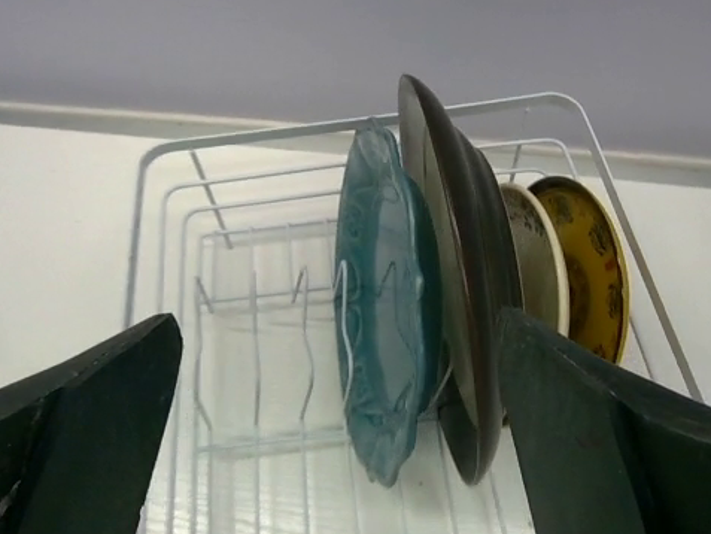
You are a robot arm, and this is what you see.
> how far forward along the approach axis is the cream plate @ (535, 261) relative to the finger tips
11.9 centimeters
> The cream plate @ (535, 261), relative to the gripper: left side or right side?
Right
> What is the fingertip distance to the larger dark grey plate @ (467, 269)?
9.3 centimeters
